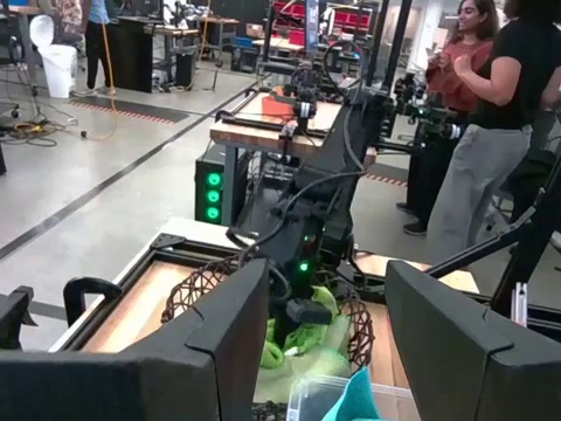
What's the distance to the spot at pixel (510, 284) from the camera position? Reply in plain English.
0.709 m, roughly.
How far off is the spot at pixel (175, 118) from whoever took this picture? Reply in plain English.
I'd estimate 4.965 m.
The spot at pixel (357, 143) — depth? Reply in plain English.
Around 0.606 m.
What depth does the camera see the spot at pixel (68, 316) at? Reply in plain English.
That's 0.681 m.
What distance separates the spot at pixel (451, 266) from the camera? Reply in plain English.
Roughly 0.715 m.
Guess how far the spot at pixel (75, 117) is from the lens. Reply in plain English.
I'd say 4.487 m.
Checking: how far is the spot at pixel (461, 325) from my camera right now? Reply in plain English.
The depth is 0.067 m.
